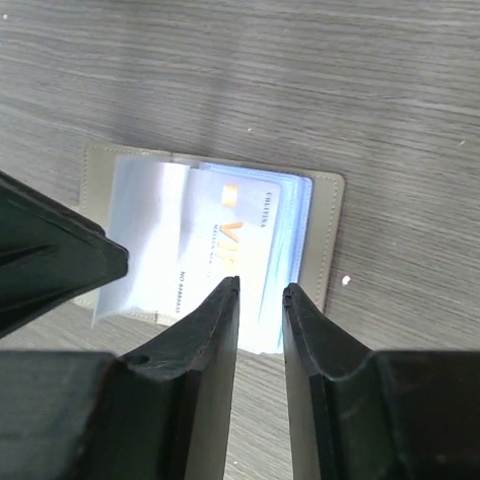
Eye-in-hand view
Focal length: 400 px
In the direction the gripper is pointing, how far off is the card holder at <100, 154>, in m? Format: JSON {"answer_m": 0.129}
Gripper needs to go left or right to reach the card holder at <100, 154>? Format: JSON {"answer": "left"}
